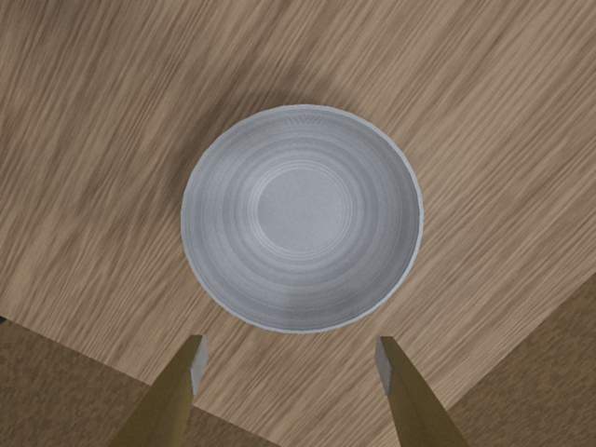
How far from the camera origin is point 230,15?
25.8 cm

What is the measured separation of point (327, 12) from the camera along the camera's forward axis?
0.260m

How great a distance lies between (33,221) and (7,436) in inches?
68.17

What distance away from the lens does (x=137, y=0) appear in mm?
252

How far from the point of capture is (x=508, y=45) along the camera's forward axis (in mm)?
273

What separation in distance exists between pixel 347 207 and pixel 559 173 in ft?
0.652

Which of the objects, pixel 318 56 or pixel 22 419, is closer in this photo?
pixel 318 56

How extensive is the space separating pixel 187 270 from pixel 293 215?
0.388 feet

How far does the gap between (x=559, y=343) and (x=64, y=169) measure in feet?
5.751

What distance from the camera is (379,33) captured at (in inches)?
10.48

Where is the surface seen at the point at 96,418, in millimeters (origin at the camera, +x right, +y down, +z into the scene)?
(-842, 815, 1401)

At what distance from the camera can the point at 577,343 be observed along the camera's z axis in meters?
1.376

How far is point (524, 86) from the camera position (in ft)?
0.932

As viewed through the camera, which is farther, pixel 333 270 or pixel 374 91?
pixel 333 270

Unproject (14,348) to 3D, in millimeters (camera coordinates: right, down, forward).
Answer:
(-1076, 475, 1272)

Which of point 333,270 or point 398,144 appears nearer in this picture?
point 398,144

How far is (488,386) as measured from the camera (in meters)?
1.432
